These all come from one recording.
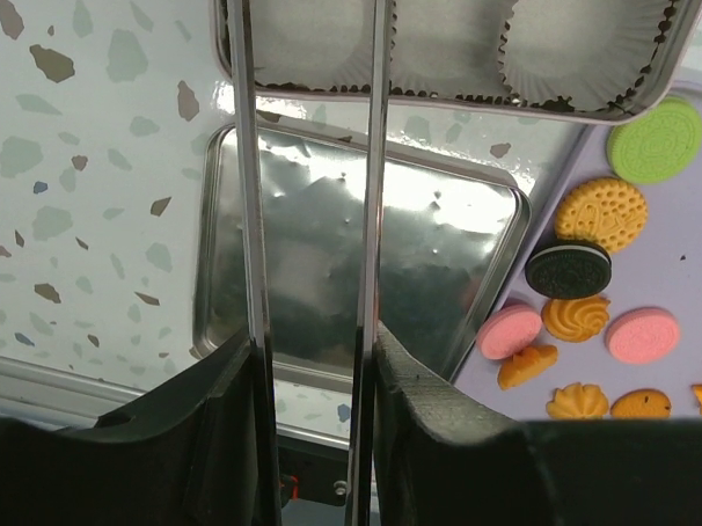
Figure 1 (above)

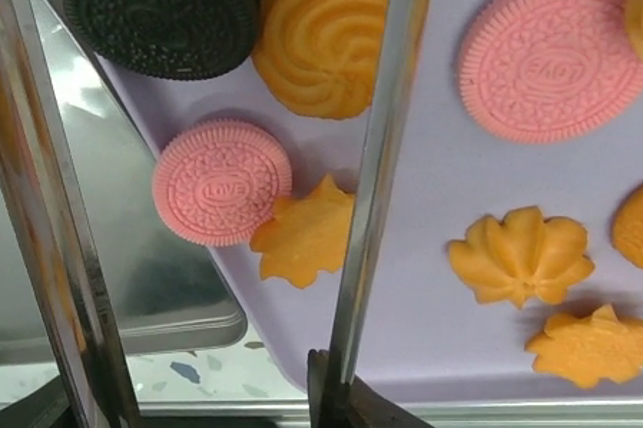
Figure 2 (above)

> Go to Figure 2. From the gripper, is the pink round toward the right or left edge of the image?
Right
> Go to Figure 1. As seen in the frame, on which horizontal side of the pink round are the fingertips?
Left
